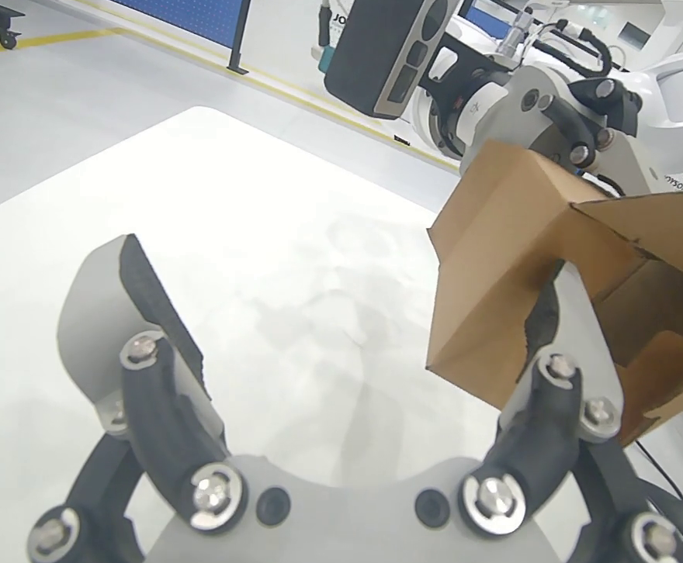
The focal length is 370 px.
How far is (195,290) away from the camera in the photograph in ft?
0.97

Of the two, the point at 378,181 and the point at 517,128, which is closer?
the point at 517,128

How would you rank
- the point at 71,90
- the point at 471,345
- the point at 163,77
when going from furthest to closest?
the point at 163,77
the point at 71,90
the point at 471,345

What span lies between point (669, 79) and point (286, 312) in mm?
452

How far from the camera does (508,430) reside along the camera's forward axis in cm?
7.1

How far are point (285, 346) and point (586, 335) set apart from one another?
23.0 cm

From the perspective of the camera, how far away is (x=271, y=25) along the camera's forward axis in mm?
2482

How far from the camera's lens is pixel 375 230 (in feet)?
1.58

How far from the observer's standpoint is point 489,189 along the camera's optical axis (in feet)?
0.53

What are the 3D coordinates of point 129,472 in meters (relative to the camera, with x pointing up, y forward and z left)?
(-0.039, 0.079, 0.044)

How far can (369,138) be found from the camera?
274.6 centimetres

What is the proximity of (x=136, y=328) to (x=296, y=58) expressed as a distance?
9.902 ft

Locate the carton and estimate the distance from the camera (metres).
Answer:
[500,264], 0.122 metres

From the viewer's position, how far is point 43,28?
6.763 feet

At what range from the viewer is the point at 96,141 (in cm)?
143.6

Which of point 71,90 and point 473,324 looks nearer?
point 473,324

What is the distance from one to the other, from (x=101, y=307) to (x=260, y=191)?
14.83 inches

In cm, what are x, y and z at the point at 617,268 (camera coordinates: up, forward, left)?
(0.4, 10.7, -8.3)
